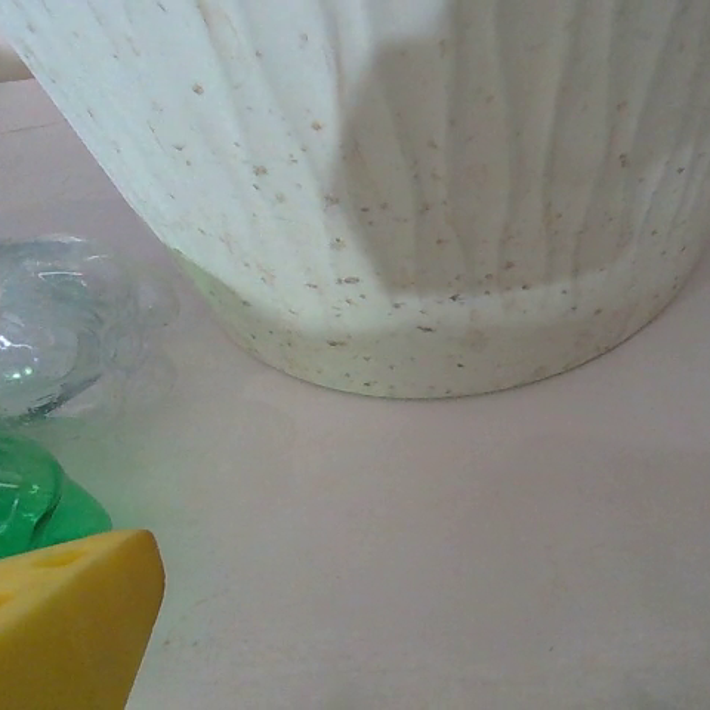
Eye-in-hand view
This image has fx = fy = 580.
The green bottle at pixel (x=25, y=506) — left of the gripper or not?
Yes.
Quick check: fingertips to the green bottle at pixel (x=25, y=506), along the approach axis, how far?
3.2 cm.
